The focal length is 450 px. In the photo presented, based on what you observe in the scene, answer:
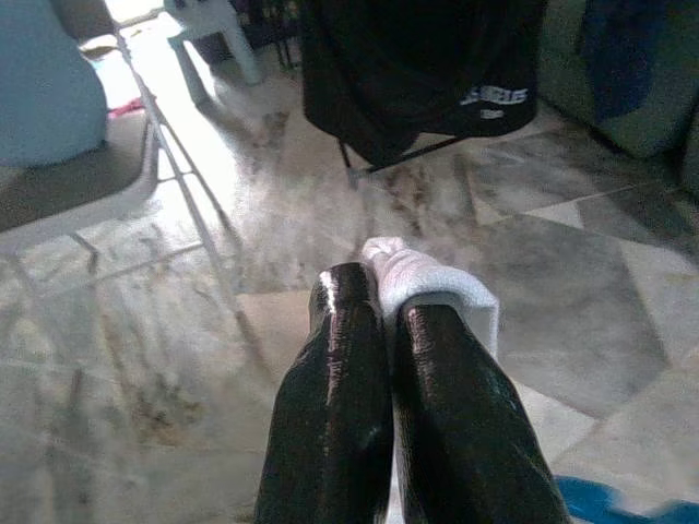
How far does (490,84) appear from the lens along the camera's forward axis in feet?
2.292

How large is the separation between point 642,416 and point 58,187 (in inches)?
42.99

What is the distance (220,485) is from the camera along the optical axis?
784mm

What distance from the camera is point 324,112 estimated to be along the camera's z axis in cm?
82.4

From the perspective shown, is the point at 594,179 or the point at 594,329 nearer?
the point at 594,329

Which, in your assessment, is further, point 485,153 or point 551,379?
point 485,153

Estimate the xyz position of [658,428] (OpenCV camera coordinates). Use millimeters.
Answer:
(502, 275, 727)

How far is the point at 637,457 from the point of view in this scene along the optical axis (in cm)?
70.1

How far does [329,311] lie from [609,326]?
0.921 meters

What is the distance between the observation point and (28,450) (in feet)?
2.889

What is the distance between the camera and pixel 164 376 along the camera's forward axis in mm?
930

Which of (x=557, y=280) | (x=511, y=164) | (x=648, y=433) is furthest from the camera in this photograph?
(x=511, y=164)

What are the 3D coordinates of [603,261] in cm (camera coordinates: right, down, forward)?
(52.5, 0.0, 92.7)

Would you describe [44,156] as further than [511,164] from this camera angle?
No

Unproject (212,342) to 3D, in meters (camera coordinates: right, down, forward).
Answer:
(-0.303, 0.175, 0.963)

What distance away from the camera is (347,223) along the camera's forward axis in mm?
1123

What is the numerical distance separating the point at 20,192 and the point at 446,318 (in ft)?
3.199

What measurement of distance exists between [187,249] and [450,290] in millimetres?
1159

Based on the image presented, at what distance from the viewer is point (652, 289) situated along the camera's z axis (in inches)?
34.43

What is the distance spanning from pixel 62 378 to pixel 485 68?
41.04 inches

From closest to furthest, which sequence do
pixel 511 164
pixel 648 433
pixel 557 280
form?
pixel 648 433
pixel 557 280
pixel 511 164

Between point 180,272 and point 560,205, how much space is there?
0.935 meters

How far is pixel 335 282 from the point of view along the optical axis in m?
0.087
